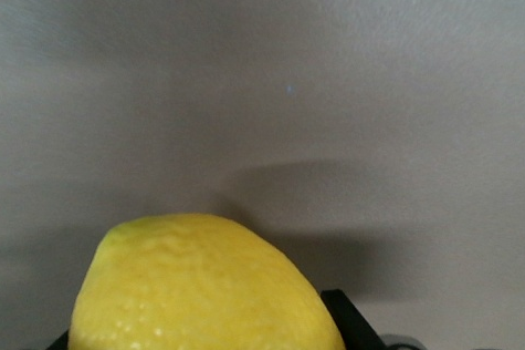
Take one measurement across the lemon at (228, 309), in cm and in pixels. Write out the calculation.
Real size ≈ 6.7 cm
Endpoints: (74, 309), (325, 309)
Size in pixels = 325 - 74 = 251 px
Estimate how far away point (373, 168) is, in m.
0.16
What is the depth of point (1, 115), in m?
0.16
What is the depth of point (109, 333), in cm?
10.1
